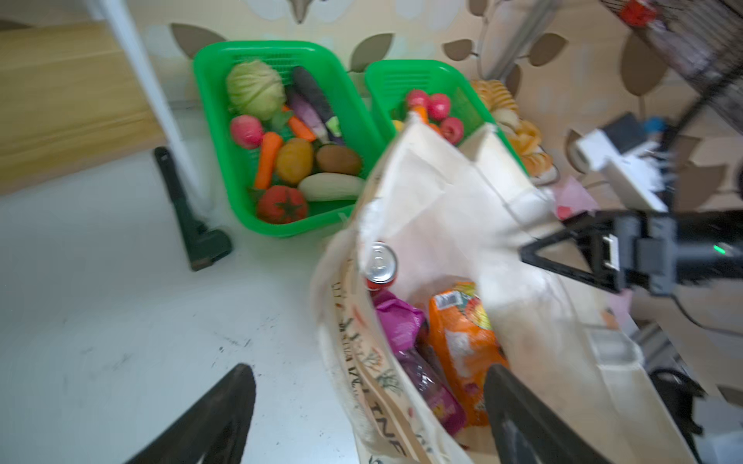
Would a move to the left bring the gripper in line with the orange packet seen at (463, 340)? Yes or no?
no
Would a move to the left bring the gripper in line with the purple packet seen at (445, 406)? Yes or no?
no
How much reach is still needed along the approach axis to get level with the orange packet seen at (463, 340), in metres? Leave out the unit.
0.173
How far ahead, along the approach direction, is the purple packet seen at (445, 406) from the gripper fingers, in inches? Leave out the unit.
4.2
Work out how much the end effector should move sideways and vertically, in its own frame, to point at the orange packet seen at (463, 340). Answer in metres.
0.120 right, then 0.175 down
